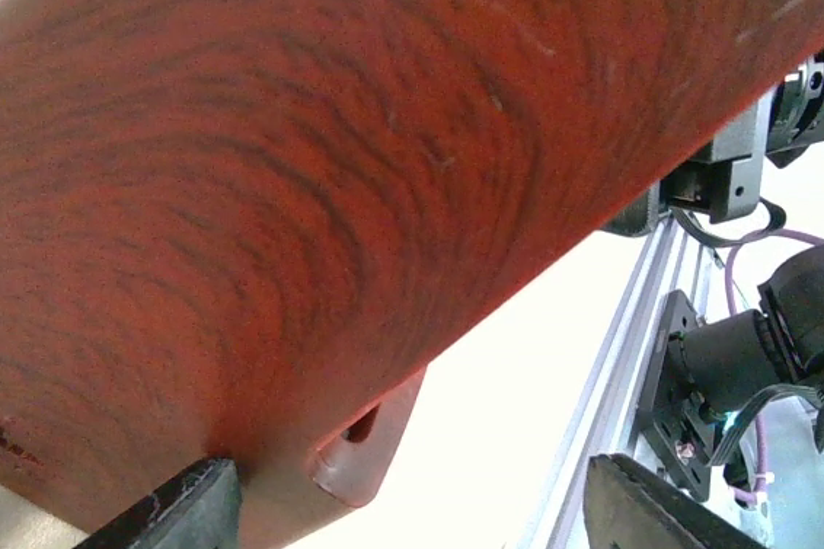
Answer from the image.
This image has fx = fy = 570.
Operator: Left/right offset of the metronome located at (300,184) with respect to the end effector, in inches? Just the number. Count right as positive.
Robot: -0.5
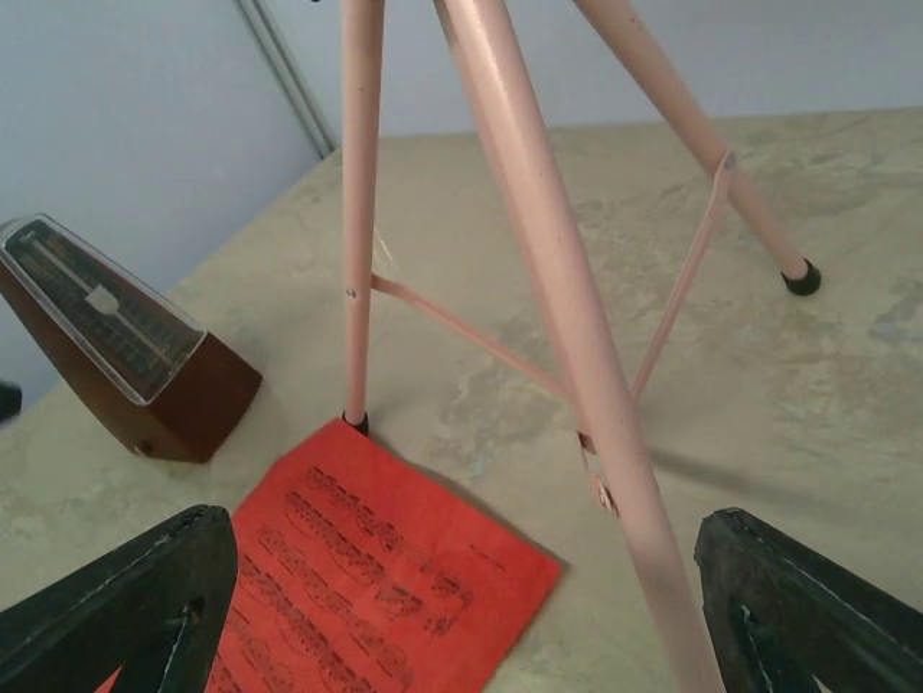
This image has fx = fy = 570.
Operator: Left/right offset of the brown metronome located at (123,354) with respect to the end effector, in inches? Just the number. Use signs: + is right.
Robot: -9.7
